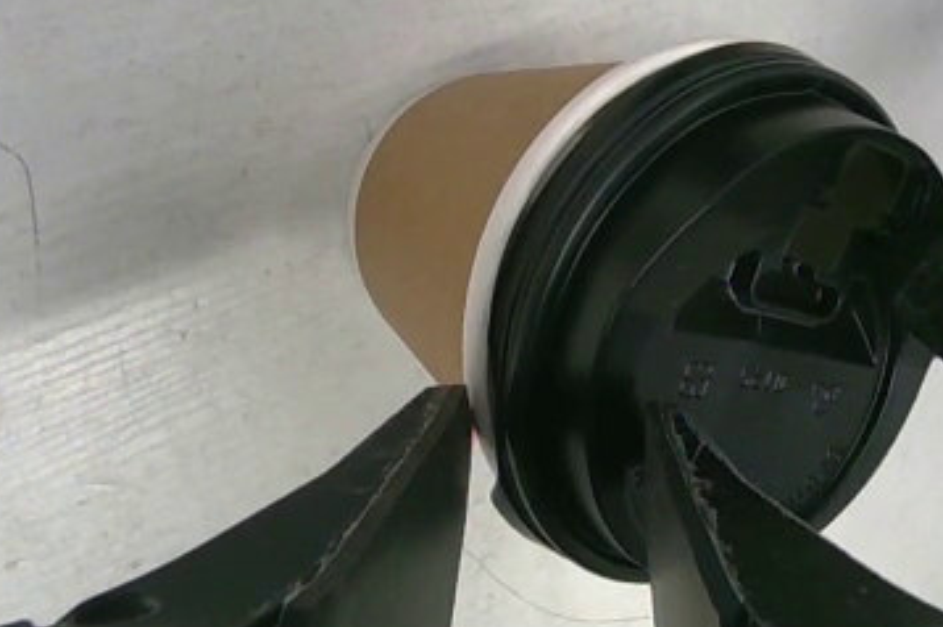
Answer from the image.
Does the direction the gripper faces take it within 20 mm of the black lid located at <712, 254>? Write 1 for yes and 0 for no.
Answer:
0
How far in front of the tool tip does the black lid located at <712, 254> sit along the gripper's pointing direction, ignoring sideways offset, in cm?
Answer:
1.3 cm
